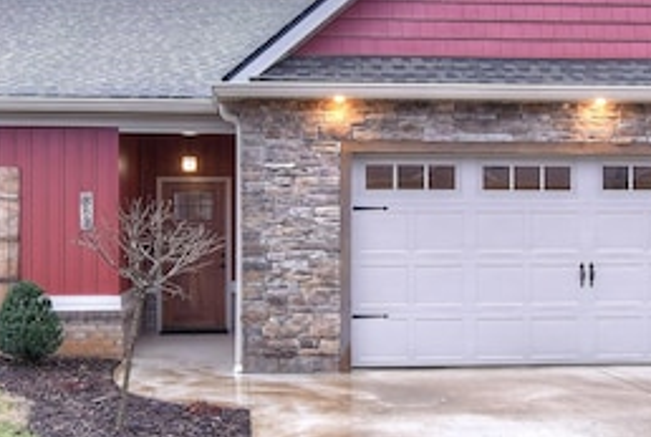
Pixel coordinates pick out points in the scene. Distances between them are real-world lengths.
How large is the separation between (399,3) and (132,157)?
4707mm

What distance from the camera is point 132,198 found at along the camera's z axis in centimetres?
1219

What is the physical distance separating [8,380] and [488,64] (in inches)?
257

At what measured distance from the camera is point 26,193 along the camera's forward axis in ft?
34.1

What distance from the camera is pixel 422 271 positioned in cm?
998

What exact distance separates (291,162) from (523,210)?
2.83m

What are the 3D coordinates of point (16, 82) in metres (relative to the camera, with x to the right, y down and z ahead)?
(-3.85, -1.69, 10.38)

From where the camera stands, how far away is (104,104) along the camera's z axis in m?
10.2

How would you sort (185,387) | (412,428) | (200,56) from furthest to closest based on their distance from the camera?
(200,56), (185,387), (412,428)

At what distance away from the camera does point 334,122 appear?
9695 mm

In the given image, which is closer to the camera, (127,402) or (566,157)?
(127,402)

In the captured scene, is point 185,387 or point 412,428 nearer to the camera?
point 412,428

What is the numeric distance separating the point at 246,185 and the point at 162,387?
96.2 inches

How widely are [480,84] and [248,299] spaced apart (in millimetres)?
3556

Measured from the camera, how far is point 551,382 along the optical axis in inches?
360

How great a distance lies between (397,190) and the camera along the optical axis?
32.8 ft

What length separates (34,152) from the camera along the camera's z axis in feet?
34.1

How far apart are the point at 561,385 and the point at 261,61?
15.6 ft

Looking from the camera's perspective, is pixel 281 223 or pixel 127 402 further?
pixel 281 223

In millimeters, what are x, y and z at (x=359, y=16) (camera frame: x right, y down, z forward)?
(386, -2353, 9917)

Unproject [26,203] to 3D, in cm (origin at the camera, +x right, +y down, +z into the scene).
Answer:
(-373, -18, 1039)

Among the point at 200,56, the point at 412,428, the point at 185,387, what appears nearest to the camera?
the point at 412,428

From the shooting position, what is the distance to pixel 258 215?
962 centimetres
